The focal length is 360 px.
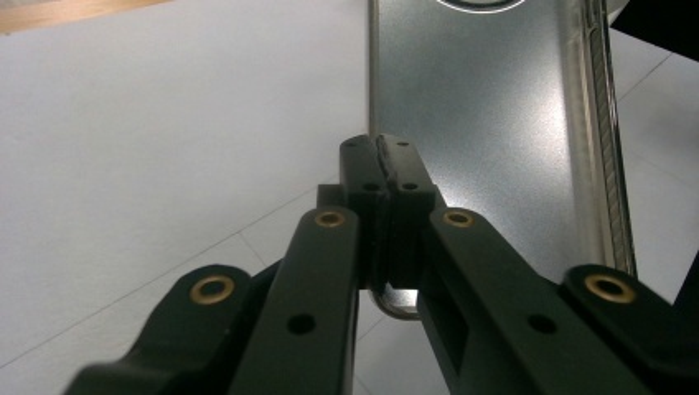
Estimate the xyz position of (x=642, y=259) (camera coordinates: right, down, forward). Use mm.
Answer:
(194, 41, 236)

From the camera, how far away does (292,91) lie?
30.8 cm

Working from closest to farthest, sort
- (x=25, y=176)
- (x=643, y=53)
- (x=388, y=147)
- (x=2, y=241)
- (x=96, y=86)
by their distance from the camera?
1. (x=388, y=147)
2. (x=2, y=241)
3. (x=25, y=176)
4. (x=96, y=86)
5. (x=643, y=53)

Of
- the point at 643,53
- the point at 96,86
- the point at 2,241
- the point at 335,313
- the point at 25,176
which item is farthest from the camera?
the point at 643,53

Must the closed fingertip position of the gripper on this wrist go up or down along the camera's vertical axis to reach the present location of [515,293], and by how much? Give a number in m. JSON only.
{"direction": "down", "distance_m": 0.020}

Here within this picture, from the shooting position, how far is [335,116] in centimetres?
29.3

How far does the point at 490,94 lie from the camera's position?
161 mm

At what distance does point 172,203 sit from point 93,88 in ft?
0.467

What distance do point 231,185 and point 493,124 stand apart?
16.4 centimetres

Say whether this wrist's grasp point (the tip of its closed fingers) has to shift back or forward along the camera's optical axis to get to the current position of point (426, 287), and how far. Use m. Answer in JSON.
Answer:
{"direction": "back", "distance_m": 0.024}

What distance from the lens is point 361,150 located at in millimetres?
108

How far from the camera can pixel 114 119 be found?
261 mm

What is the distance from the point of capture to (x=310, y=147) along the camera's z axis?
10.50 inches

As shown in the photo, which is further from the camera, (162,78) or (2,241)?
(162,78)

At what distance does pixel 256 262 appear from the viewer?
0.664 feet

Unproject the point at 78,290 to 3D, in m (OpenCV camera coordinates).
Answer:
(-0.138, 0.047, 0.181)

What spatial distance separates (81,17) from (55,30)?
73mm

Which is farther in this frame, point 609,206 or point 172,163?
point 172,163

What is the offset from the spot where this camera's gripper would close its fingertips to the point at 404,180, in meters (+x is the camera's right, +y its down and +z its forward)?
(0.009, 0.000, -0.018)

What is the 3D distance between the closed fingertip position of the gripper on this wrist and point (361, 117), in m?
0.197

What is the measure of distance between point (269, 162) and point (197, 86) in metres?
0.107

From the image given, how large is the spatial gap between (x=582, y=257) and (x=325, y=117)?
208 millimetres

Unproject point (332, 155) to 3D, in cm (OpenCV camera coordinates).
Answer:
(-1.3, -3.1, 26.4)

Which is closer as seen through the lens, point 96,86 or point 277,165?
point 277,165

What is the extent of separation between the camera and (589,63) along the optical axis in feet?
0.536

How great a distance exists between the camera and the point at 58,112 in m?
0.258

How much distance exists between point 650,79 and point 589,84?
340 millimetres
